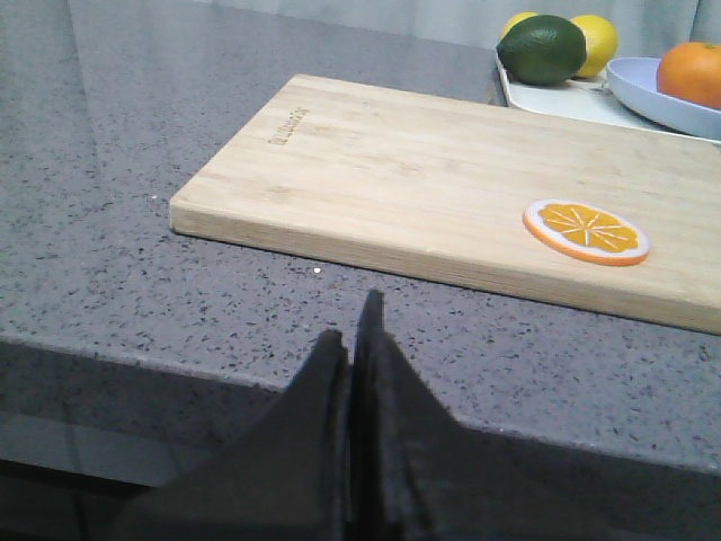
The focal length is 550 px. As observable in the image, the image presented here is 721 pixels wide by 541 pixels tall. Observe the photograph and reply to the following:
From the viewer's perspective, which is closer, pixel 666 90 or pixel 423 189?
pixel 423 189

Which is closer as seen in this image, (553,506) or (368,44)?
(553,506)

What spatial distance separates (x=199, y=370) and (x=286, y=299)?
4.9 cm

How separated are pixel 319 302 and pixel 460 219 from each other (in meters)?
0.087

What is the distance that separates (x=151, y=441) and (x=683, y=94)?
53.7cm

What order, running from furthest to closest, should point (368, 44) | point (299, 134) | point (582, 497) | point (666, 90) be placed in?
point (368, 44) → point (666, 90) → point (299, 134) → point (582, 497)

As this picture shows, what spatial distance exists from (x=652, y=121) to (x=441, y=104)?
8.78 inches

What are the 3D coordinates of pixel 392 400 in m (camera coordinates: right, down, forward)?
(0.005, 0.025, 0.087)

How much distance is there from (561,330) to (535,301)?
0.021 m

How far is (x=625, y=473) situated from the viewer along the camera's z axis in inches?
7.13

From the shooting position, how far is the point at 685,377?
21.5 cm

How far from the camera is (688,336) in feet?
0.782

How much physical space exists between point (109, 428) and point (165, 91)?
0.298 meters

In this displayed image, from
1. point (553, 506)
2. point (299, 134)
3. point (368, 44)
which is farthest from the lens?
point (368, 44)

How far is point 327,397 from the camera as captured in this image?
0.091 meters

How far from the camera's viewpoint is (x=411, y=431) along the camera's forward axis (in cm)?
7.8

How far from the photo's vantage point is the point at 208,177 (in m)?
0.275

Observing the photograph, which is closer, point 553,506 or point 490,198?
point 553,506

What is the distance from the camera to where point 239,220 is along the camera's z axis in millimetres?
248

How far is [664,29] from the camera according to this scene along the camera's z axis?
69.4 cm

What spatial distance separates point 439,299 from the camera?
0.781ft

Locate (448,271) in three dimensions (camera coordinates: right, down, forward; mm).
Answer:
(39, 11, 245)

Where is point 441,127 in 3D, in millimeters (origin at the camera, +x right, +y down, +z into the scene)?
(55, -81, 380)
